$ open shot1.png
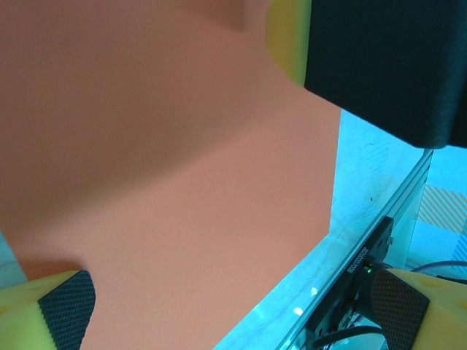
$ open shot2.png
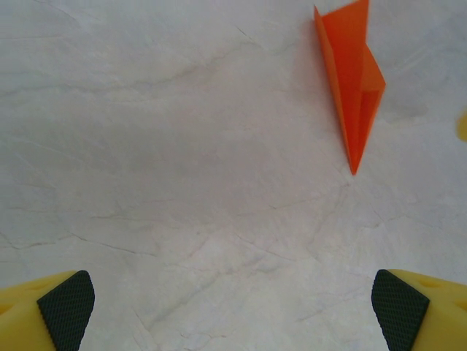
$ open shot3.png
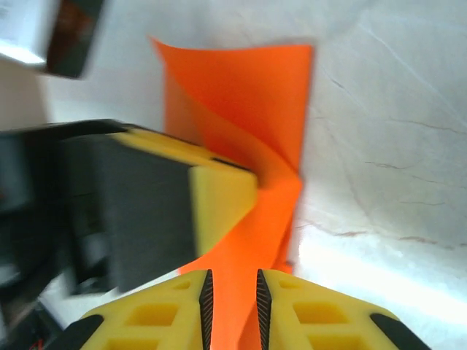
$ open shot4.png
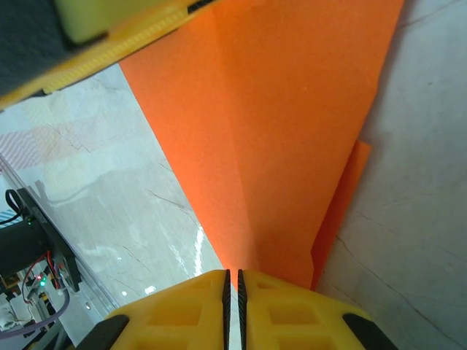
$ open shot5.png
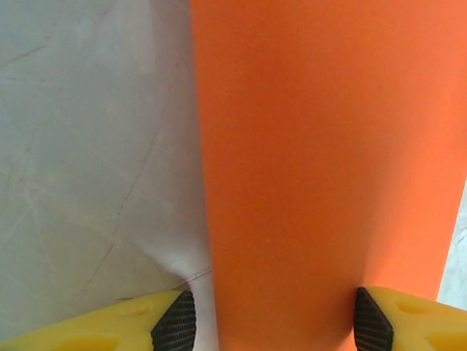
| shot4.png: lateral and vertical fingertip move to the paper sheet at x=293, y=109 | Right by 1 centimeter / up by 6 centimeters |
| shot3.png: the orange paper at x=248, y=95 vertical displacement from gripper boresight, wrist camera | Up by 5 centimeters |
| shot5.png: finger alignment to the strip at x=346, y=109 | Right by 2 centimeters / up by 4 centimeters |
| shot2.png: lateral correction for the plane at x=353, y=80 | Right |
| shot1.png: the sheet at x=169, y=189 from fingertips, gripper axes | Left by 2 centimeters / up by 2 centimeters / forward by 3 centimeters |
